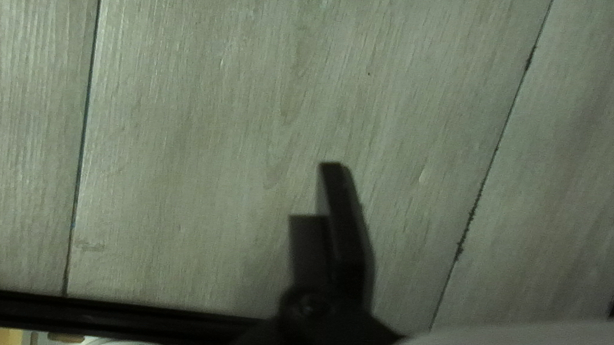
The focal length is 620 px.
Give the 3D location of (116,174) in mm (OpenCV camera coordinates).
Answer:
(-139, 1, 444)

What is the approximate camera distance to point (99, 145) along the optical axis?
43.3 cm

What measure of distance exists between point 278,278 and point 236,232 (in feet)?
0.183

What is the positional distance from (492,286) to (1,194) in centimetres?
40.2

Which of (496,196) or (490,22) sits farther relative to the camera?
(496,196)

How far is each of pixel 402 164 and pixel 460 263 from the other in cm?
10.9

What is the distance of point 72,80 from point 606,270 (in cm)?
46.7

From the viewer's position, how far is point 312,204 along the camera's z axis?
0.481 m

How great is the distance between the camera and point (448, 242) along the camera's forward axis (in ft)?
1.694

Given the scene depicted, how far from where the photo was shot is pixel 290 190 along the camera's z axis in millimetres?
474

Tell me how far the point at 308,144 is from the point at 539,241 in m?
0.220

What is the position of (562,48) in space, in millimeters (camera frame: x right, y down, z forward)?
(186, -91, 467)

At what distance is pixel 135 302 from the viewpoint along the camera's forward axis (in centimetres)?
48.7

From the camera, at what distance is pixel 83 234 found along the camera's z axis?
457 millimetres

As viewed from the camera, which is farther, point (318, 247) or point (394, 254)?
point (394, 254)

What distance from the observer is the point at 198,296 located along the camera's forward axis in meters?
0.495

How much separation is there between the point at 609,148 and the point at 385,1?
0.224 metres

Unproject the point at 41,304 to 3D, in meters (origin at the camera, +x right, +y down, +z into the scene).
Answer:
(-0.203, 0.101, 0.461)

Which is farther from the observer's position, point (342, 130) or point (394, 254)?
point (394, 254)

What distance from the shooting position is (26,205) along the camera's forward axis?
0.441m

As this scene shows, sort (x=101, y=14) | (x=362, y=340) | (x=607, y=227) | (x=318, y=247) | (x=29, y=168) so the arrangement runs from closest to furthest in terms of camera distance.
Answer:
(x=362, y=340)
(x=318, y=247)
(x=101, y=14)
(x=29, y=168)
(x=607, y=227)

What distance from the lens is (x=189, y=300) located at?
1.625 ft

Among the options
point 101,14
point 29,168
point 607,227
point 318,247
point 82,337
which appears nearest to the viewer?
point 318,247
